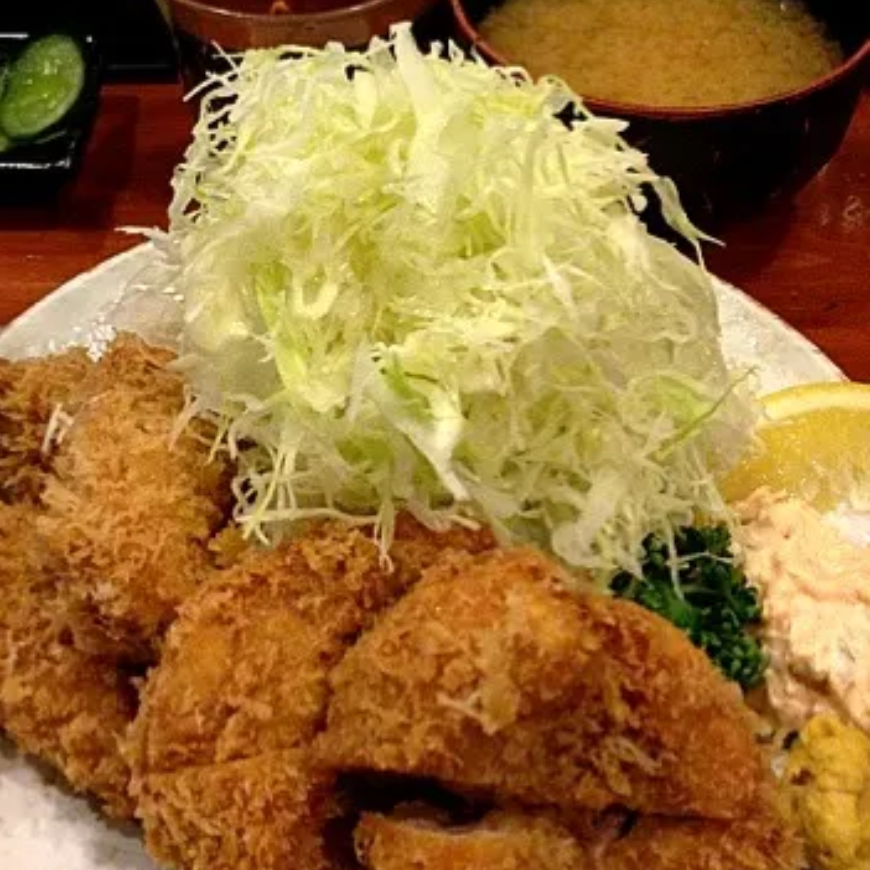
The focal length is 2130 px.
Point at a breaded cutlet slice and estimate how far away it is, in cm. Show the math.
Location: (541, 697)
Edges: (343, 658), (754, 742)
Apparent span = √((754 - 343)² + (742 - 658)²) = 419 px
Actual span ≈ 8.8 cm
Depth = focal length · actual span / apparent span = 2130 · 8.8 / 419 = 44.7 cm
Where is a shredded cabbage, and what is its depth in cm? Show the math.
Location: (442, 303)
Edges: (194, 140), (720, 496)
Apparent span = √((720 - 194)² + (496 - 140)²) = 635 px
Actual span ≈ 15.4 cm
Depth = focal length · actual span / apparent span = 2130 · 15.4 / 635 = 51.7 cm
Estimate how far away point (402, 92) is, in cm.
53.6
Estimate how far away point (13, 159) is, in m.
0.651
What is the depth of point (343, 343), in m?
0.516
